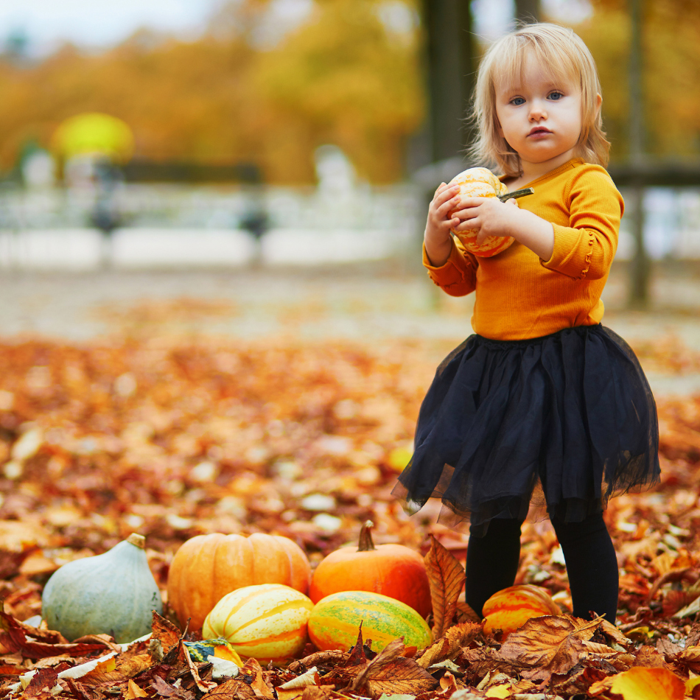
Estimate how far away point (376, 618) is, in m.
3.38
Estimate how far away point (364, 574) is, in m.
3.50
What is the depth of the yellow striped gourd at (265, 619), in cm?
341.3
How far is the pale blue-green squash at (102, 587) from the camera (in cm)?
350.4
